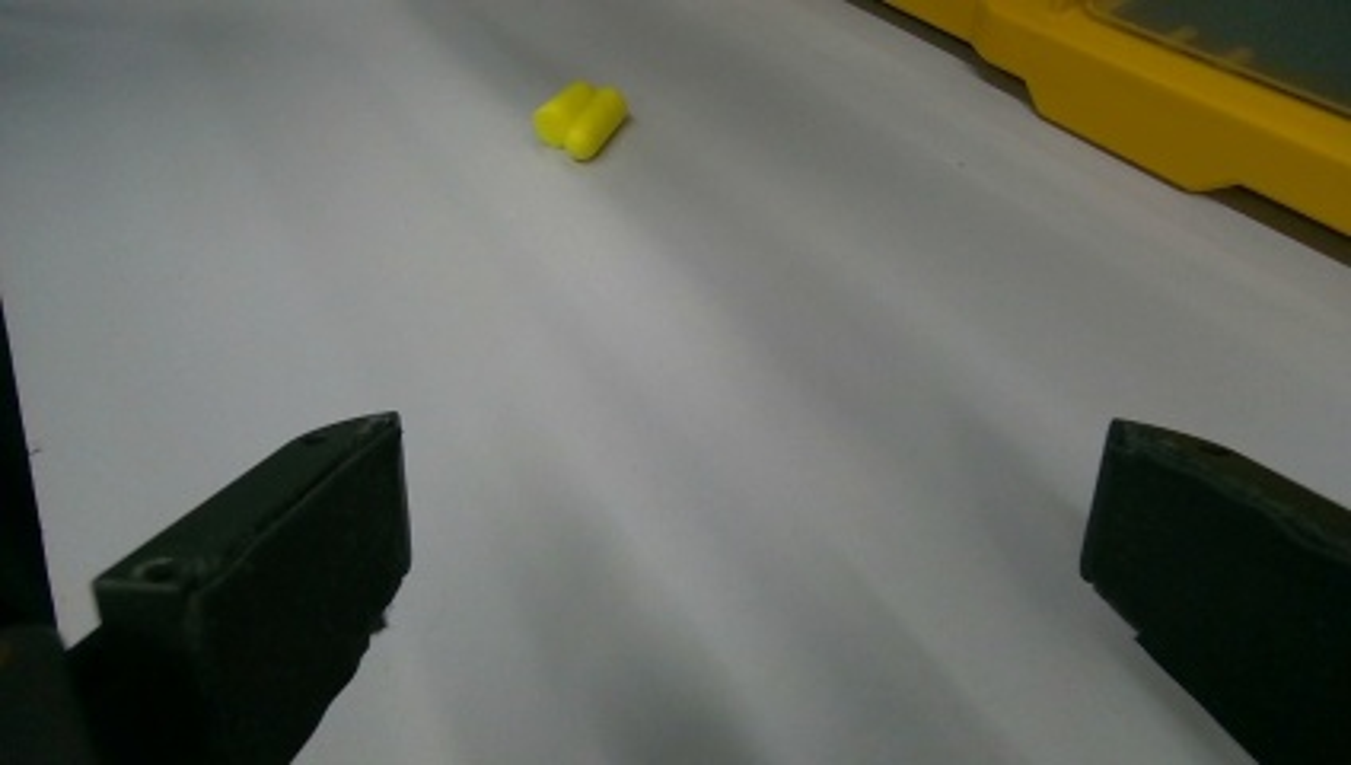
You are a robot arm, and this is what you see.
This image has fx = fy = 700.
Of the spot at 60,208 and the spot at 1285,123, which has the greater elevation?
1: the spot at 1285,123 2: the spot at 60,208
1: the spot at 1285,123

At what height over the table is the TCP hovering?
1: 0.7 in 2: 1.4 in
2: 1.4 in

